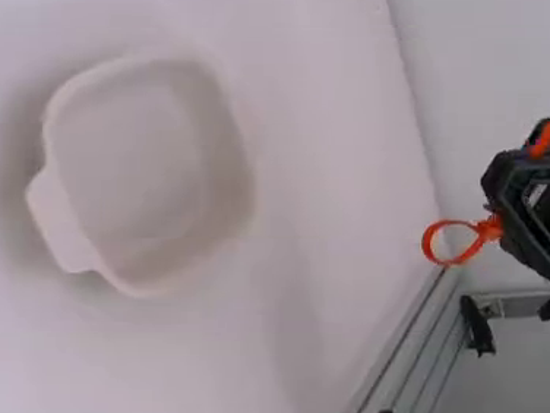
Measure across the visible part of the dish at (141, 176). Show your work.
Physical size ~ 14.4 cm
Edges: (93, 68), (176, 278)
Size in pixels = sqrt((176 - 93)**2 + (278 - 68)**2) = 226 px
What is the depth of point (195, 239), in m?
0.442
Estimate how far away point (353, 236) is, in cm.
68.9
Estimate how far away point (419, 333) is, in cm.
75.3
